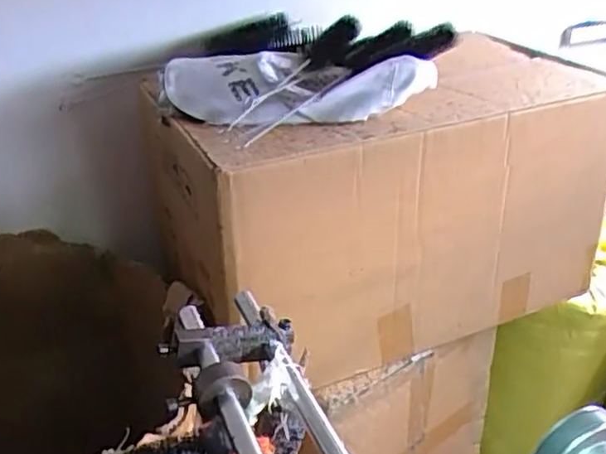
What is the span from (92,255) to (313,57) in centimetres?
42.6

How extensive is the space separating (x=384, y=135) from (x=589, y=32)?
0.73 m

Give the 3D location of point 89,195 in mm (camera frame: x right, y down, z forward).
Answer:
(-292, -44, 900)

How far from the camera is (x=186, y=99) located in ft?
2.37

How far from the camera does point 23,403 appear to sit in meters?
0.98

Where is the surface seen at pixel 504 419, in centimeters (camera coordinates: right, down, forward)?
(33.3, 31.9, 107.3)

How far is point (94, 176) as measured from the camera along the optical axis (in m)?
0.88

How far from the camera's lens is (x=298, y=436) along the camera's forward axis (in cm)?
55.2

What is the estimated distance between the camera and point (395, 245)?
0.72 metres

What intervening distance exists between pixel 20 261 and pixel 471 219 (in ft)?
2.03

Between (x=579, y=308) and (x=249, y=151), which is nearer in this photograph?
(x=249, y=151)

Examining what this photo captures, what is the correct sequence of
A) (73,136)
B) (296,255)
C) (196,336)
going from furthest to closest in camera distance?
(73,136)
(296,255)
(196,336)

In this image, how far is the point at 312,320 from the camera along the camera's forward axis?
725 mm

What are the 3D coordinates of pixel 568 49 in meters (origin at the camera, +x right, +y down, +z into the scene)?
(0.492, -0.330, 1.194)

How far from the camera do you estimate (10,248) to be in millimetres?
921

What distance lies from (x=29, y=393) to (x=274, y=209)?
58.2 centimetres

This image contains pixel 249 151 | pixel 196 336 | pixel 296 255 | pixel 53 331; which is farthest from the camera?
pixel 53 331

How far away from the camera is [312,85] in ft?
2.40

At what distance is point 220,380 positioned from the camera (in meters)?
0.44

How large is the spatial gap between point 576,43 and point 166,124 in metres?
0.83

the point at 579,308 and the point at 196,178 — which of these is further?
the point at 579,308

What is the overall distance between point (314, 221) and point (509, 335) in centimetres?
50.8

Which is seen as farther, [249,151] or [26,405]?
[26,405]
